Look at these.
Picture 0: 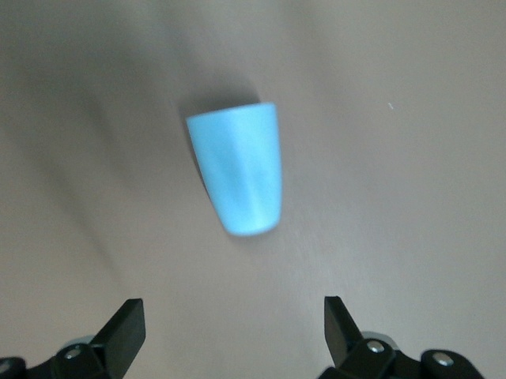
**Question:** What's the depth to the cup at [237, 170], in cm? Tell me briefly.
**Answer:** 25.0 cm from the camera.

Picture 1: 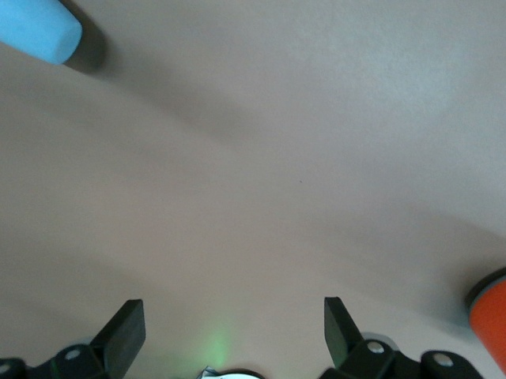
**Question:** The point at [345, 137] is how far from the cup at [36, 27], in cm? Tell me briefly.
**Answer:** I'd say 35.2 cm.

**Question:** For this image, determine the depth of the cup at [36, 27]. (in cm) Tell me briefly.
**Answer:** Looks like 28.8 cm.

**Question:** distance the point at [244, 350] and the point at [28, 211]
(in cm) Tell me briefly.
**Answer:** Just about 46.1 cm.

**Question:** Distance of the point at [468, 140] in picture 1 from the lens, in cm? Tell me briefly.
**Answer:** Depth: 38.6 cm.

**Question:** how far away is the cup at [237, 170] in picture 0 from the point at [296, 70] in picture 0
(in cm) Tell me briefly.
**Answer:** Straight line: 12.2 cm.

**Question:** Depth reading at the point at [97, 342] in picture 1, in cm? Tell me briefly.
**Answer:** Estimated at 11.4 cm.

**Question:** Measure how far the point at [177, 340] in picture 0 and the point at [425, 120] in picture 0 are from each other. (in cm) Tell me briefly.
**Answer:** I get 35.0 cm.

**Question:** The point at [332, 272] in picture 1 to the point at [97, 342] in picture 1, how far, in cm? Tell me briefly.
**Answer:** They're about 43.8 cm apart.

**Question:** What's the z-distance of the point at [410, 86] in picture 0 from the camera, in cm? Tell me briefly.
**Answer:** 30.4 cm from the camera.

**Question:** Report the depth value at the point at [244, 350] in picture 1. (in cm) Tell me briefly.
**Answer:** Roughly 61.2 cm.

